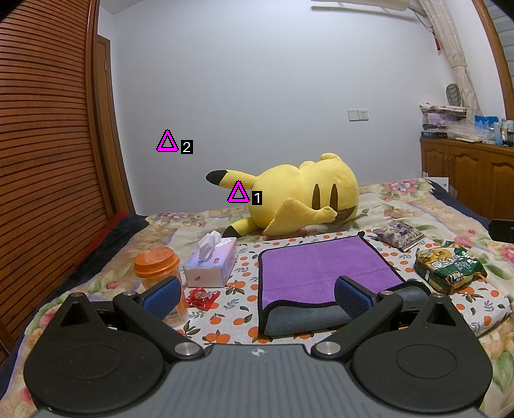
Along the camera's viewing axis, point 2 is 1.80 meters out.
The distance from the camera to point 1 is 1.93 meters.
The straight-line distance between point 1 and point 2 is 0.74 meters.
